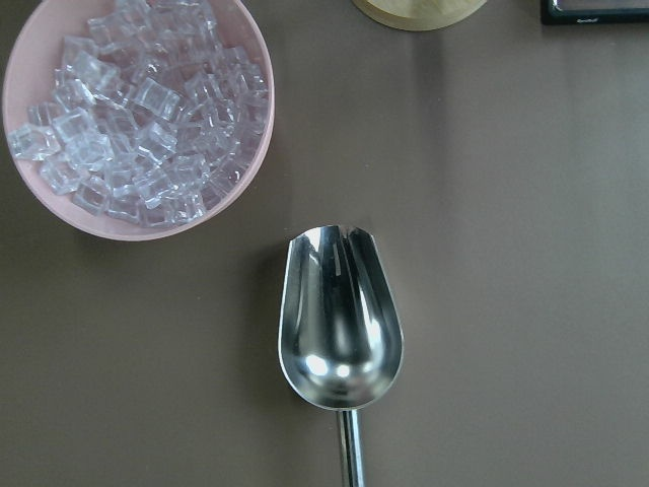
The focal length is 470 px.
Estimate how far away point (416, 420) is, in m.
0.393
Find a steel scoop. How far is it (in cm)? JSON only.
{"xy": [341, 339], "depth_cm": 37.6}
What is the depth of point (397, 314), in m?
0.366
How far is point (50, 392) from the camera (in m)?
0.426
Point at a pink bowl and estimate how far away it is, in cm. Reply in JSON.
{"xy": [37, 51], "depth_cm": 34.6}
